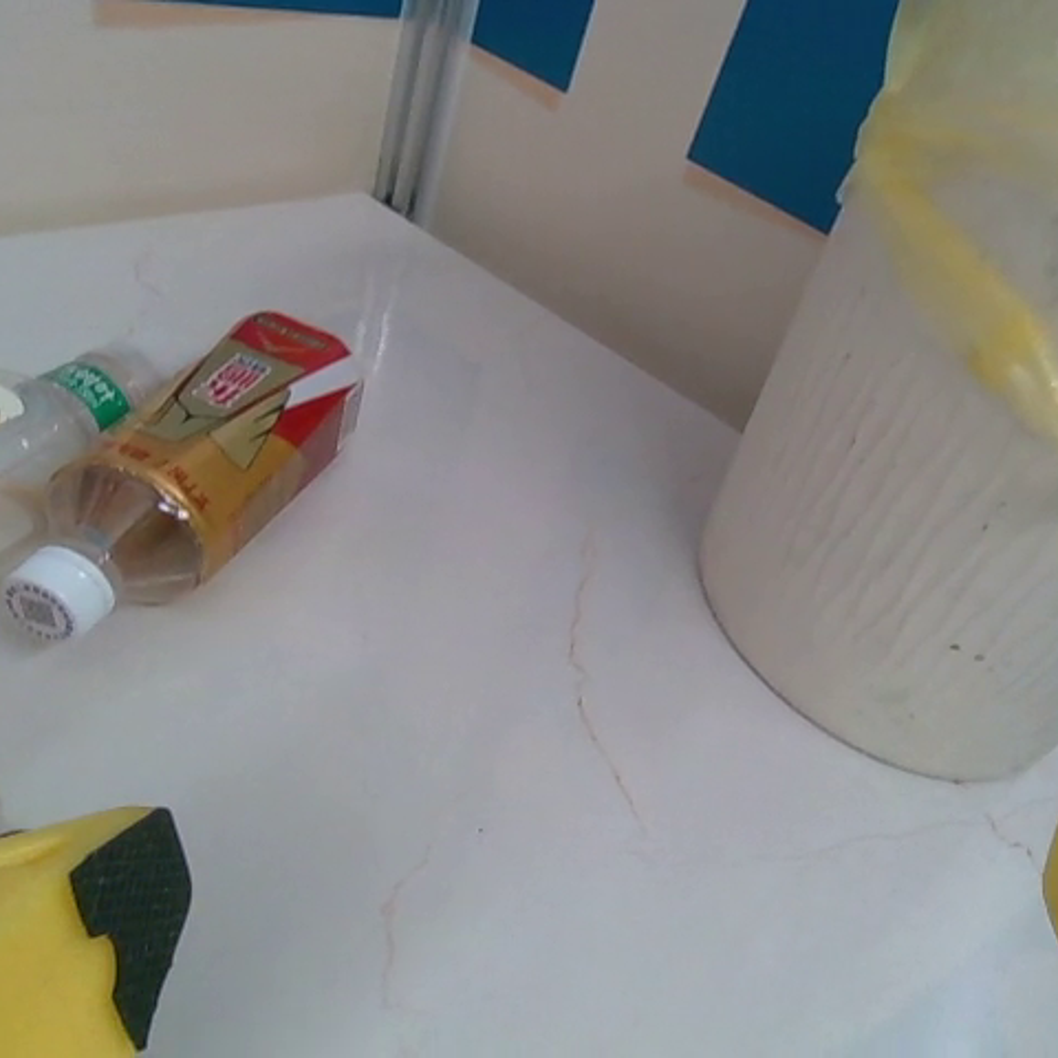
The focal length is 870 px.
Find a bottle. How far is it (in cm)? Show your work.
Position in the image: (179, 486)
Edges: (131, 421), (237, 550)
Span in pixels = √((237 − 131)² + (550 − 421)²) = 167 px
True span ≈ 6.1 cm
Distance = focal length × true span / span in pixels = 870 × 6.1 / 167 = 31.8 cm
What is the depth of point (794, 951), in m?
0.317
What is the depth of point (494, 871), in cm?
30.3
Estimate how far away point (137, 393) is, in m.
0.366
